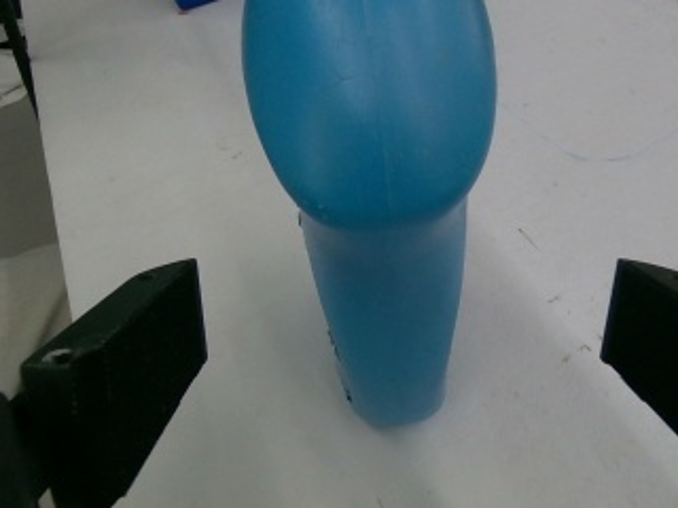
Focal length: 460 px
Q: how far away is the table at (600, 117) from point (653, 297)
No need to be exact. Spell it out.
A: Two hundred sixty-three millimetres
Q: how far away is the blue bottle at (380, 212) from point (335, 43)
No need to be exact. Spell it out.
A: Thirty-one millimetres
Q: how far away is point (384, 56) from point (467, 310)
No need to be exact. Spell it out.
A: One hundred seventy millimetres
